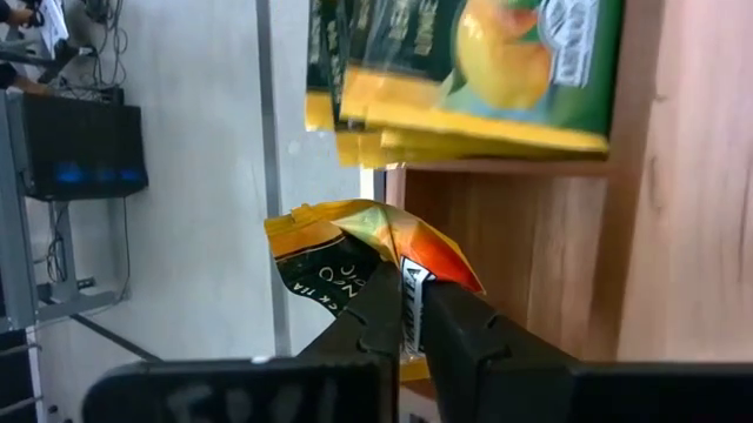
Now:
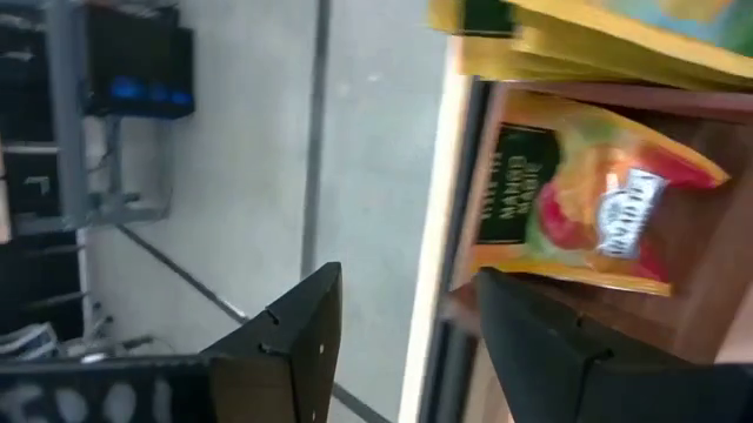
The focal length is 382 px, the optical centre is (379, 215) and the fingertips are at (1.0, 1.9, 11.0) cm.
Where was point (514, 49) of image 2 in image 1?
[381, 144]
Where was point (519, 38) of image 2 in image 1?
[381, 137]
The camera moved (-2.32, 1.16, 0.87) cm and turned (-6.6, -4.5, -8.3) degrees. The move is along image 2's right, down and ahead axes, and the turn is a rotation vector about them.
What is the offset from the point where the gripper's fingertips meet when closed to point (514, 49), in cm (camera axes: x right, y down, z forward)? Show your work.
Match in image 1: (381, 144)
Lens distortion: small
Without the rotation = (381, 144) rotated by (6.6, 4.5, 8.3) degrees = (425, 100)
Shift in x = 425 - 514 = -89 px
Pixels from centre = 425 - 379 = 46 px
Depth = (focal length × move right - pixels from centre × move ahead) / shift = (382 × (-2.32) - 46 × 0.87) / (-89) = (-886.24 - 40.02) / (-89) = -926.26 / (-89) = 10.4 cm
Right of the camera = (x - centre x) × depth / focal length = (514 - 379) × 10.4 / 382 = 3.7 cm
Down from the camera = (y - centre y) × depth / focal length = (49 - 215) × 10.4 / 382 = -4.5 cm
From the fingertips = (right, down, depth) - fingertips = (3.7, -4.5, 10.4) - (1.0, 1.9, 11.0) = (2.7, -6.4, -0.6) cm
Between the fingers? no
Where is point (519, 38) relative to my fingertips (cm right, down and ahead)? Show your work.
Match in image 1: (381, 137)
Lens distortion: small
Without the rotation = (381, 137) rotated by (6.6, 4.5, 8.3) degrees = (426, 93)
Shift in x = 426 - 519 = -93 px
Pixels from centre = 426 - 379 = 47 px
Depth = (focal length × move right - pixels from centre × move ahead) / shift = (382 × (-2.32) - 47 × 0.87) / (-93) = (-886.24 - 40.89) / (-93) = -927.13 / (-93) = 10.0 cm
Right of the camera = (x - centre x) × depth / focal length = (519 - 379) × 10.0 / 382 = 3.7 cm
Down from the camera = (y - centre y) × depth / focal length = (38 - 215) × 10.0 / 382 = -4.6 cm
From the fingertips = (right, down, depth) - fingertips = (3.7, -4.6, 10.0) - (1.0, 1.9, 11.0) = (2.7, -6.5, -1.0) cm
Between the fingers? no
